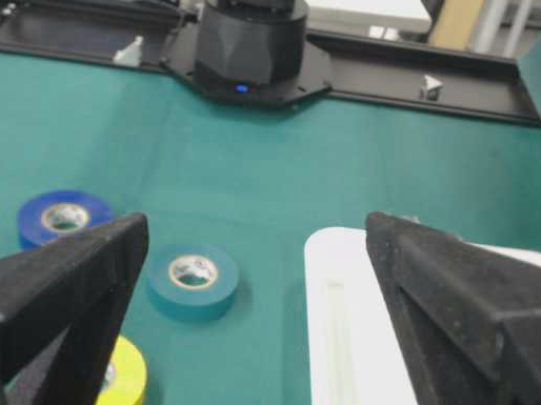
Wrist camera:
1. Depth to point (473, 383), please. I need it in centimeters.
Point (473, 383) sits 11.9 cm from the camera.
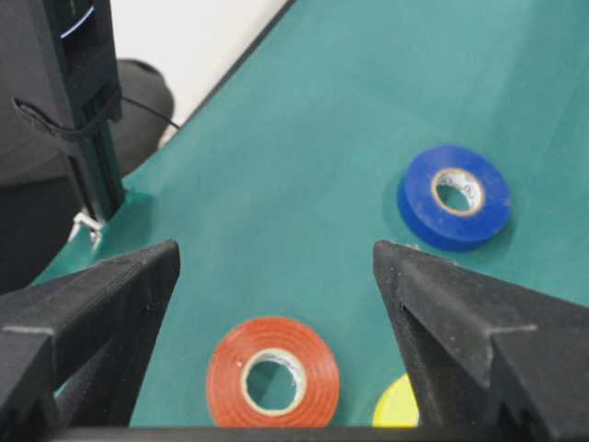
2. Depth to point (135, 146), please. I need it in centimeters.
Point (135, 146) sits 39.8 cm from the camera.
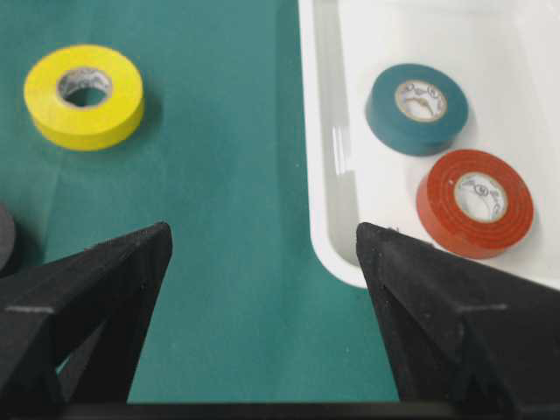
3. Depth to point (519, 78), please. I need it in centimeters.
Point (519, 78) sits 45.3 cm from the camera.
